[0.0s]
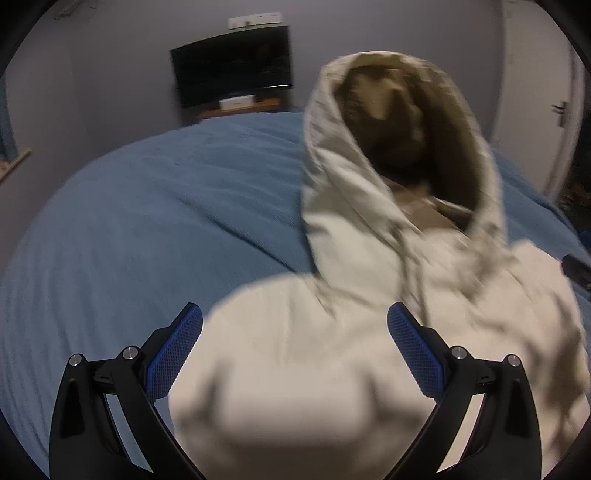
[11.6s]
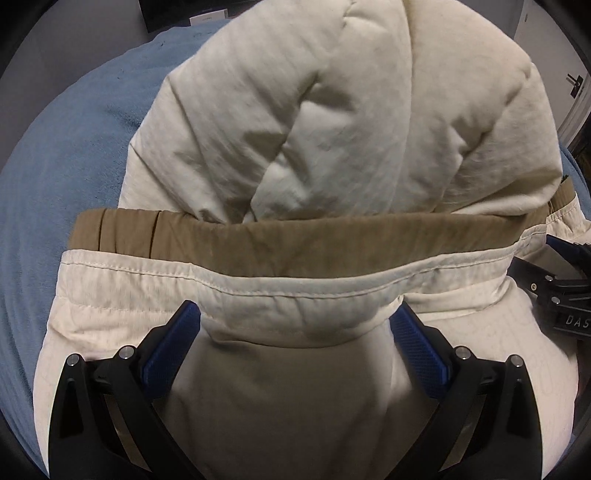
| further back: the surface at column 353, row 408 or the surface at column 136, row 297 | surface at column 136, row 297 |
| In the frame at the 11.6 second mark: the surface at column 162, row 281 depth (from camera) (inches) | 4.6 |
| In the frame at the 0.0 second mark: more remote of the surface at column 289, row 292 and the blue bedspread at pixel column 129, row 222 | blue bedspread at pixel column 129, row 222 |
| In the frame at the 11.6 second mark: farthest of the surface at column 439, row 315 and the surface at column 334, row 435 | surface at column 439, row 315 |
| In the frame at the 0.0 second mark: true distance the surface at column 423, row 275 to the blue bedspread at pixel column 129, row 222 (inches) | 17.4 |
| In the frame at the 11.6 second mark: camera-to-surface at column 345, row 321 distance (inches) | 4.1 |
